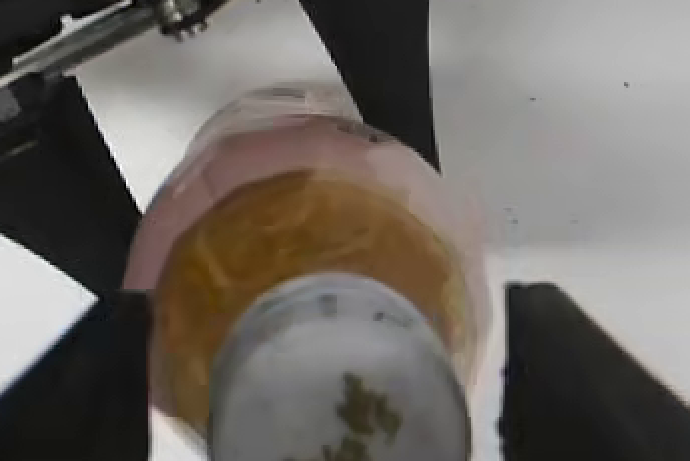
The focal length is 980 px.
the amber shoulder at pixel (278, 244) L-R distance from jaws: Left by 0.7 cm.
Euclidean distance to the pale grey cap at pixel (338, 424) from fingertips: 1.4 cm.
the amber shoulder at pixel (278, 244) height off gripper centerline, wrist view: Up by 0.3 cm.
